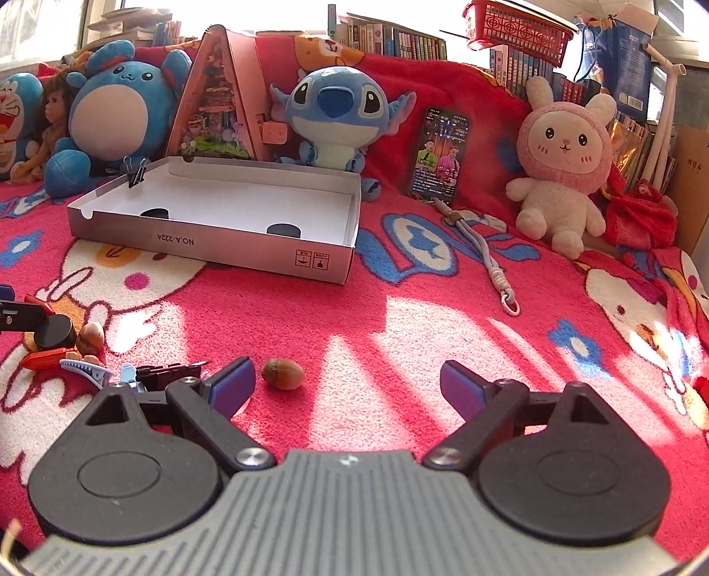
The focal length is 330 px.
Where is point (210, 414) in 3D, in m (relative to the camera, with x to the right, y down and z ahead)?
(-0.033, 0.031, 0.069)

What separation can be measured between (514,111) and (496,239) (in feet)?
0.834

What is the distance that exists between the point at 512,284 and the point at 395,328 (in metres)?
0.160

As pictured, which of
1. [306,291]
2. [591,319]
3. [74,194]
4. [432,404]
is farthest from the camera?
[74,194]

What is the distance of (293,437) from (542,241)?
44.1 centimetres

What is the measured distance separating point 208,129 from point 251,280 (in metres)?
0.322

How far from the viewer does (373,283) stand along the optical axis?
277mm

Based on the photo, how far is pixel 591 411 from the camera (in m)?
0.066

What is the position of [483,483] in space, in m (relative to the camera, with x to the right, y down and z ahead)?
(0.023, 0.034, 0.045)

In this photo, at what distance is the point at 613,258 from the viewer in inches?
16.26

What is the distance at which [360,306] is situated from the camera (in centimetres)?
24.7

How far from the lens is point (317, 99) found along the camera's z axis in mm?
384

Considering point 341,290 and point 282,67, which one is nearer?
point 341,290

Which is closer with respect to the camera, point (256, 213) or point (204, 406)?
point (204, 406)

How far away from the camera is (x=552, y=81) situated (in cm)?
44.5

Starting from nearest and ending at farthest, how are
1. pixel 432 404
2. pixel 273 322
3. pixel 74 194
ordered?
pixel 432 404
pixel 273 322
pixel 74 194

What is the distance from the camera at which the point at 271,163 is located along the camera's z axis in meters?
0.426

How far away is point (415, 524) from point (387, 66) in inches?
23.04

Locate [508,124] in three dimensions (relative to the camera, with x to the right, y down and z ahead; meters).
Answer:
(0.269, -0.269, 0.472)

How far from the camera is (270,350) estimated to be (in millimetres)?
198

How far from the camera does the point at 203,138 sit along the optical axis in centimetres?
43.6

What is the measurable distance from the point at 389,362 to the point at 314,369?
0.155 ft
